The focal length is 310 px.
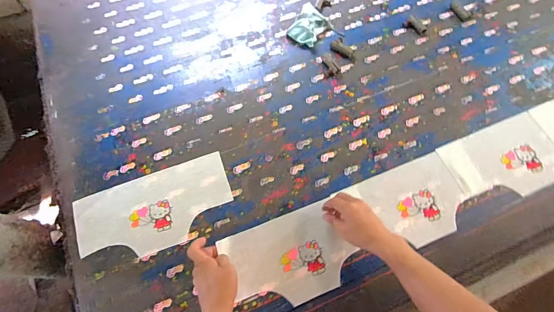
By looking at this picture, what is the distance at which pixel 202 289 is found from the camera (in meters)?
0.525

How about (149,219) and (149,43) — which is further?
(149,43)

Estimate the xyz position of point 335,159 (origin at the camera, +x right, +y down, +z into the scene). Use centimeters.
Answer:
(13.3, 0.8, 69.6)

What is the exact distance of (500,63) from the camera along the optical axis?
2.539ft

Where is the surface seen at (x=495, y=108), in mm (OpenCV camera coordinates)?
(521, -113, 726)

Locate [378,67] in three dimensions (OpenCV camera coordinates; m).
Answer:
(0.258, -0.224, 0.788)

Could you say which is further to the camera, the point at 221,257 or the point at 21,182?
the point at 21,182

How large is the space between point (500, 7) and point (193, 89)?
2.799 feet

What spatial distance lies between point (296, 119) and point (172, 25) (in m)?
0.447

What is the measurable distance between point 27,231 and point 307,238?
1.865ft

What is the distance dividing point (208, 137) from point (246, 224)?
22.0 cm

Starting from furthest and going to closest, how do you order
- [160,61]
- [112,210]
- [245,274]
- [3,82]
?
1. [3,82]
2. [160,61]
3. [112,210]
4. [245,274]

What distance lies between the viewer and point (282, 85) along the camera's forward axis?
0.776m

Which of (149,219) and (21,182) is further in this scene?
(21,182)

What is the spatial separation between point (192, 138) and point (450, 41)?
706 millimetres

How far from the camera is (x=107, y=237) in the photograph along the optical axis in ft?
2.130

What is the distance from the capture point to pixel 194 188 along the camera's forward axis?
677mm

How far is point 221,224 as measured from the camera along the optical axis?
64.8cm

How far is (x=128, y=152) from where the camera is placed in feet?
2.362

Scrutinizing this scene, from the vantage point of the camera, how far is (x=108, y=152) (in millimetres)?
720

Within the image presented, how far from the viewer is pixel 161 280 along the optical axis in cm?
60.8

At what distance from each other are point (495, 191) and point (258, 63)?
624mm

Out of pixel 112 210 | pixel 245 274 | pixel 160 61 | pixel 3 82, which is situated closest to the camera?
pixel 245 274
